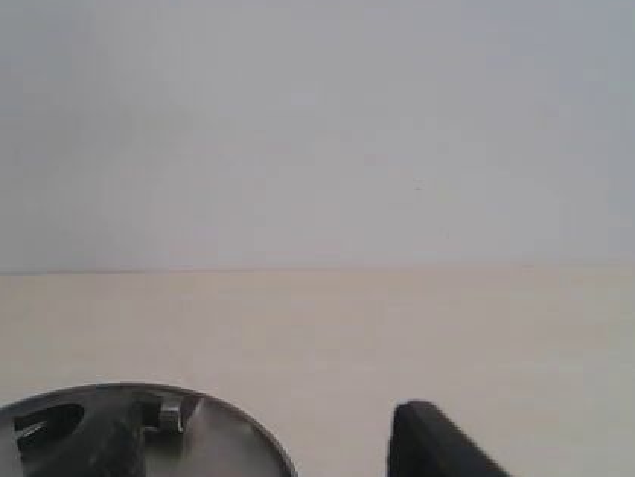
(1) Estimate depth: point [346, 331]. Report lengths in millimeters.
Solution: about 628 mm
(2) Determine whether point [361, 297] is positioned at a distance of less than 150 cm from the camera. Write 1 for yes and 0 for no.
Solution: 1
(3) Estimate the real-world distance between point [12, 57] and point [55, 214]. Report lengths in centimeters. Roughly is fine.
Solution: about 15 cm
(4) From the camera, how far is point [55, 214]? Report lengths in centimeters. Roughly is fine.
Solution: about 70 cm
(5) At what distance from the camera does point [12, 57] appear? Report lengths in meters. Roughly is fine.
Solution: about 0.63 m
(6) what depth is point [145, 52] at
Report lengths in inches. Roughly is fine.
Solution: about 25 in
